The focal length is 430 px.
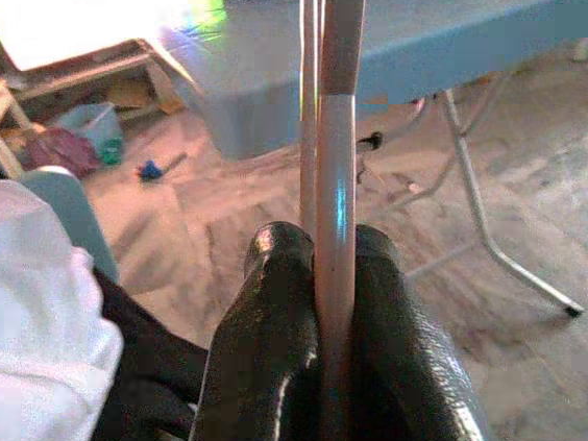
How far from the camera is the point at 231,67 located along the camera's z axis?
0.275 metres

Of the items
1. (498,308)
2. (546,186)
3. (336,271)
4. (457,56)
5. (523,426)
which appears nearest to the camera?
(336,271)

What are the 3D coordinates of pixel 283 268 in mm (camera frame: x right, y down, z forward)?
(-2, 8, 71)

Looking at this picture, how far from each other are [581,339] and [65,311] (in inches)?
38.27

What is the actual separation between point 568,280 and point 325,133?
1.117m

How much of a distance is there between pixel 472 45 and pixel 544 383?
79.2 centimetres

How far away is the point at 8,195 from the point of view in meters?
0.303

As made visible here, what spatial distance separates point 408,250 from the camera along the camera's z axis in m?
1.147

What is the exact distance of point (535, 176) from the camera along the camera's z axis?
4.247 ft

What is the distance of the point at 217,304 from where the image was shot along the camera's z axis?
1.124 meters

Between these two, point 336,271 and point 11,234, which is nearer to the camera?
point 336,271

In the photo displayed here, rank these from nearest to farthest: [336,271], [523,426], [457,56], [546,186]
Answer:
[336,271] → [457,56] → [523,426] → [546,186]

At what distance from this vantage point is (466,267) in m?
1.060

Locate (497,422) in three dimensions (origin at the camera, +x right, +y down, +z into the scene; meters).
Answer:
(0.382, 0.379, 0.788)

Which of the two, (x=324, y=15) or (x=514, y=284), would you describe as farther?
(x=514, y=284)

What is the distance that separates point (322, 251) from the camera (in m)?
0.067

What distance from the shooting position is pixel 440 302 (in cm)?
99.4

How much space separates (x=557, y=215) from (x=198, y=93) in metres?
1.193

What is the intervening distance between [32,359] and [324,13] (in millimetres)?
237

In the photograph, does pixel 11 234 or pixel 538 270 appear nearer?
pixel 11 234

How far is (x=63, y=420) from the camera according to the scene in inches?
7.93

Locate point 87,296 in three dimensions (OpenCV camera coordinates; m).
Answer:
(-0.143, 0.052, 0.289)

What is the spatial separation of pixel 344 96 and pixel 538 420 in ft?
3.027
